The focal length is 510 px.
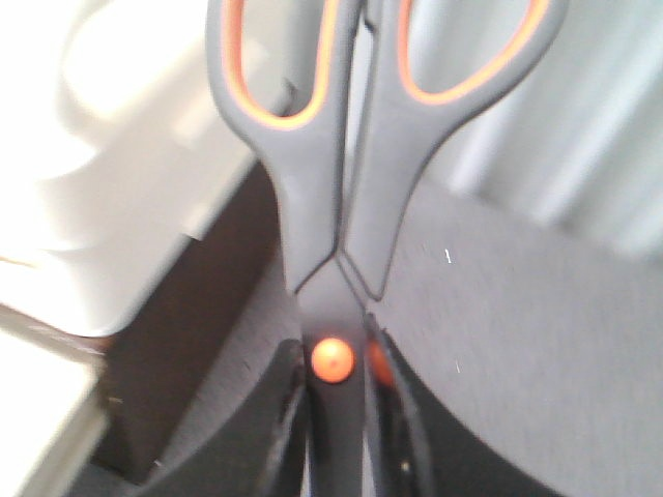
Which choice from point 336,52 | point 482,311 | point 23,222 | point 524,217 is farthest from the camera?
point 524,217

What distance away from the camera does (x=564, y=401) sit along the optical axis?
509mm

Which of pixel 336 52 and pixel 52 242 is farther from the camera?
pixel 52 242

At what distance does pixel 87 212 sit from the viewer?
8.45 inches

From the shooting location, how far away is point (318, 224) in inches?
4.06

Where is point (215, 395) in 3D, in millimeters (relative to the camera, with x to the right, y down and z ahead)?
(-98, 139, 449)

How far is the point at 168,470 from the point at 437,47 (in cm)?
48.1

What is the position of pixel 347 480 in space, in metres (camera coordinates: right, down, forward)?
(0.004, 0.053, 0.112)

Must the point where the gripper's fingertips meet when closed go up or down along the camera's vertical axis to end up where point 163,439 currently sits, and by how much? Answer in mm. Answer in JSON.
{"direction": "down", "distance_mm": 125}

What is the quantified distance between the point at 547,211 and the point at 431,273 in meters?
0.199

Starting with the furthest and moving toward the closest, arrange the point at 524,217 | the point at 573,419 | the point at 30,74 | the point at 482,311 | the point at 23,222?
the point at 524,217 → the point at 482,311 → the point at 573,419 → the point at 23,222 → the point at 30,74

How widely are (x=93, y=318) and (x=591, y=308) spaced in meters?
0.549

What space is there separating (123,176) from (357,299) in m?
0.163

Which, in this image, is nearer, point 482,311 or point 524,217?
point 482,311

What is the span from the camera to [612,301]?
2.013ft

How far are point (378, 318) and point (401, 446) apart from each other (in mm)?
467

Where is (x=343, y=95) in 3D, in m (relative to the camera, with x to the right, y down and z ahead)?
(0.003, -0.027, 0.100)

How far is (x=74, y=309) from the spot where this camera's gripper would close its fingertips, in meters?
0.172

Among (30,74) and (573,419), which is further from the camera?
(573,419)

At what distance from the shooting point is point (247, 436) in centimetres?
7.4

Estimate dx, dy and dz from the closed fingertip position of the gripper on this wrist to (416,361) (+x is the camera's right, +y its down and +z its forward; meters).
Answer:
(0.085, 0.093, 0.393)

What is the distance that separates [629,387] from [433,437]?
1.853 feet

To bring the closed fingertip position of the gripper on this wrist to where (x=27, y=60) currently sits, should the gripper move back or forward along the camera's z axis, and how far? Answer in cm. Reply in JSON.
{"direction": "forward", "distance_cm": 6.3}

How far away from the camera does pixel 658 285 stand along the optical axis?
0.647 meters

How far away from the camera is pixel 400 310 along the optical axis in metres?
0.547

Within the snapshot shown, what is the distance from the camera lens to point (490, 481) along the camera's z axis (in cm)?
6.2

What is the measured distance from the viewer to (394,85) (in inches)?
3.80
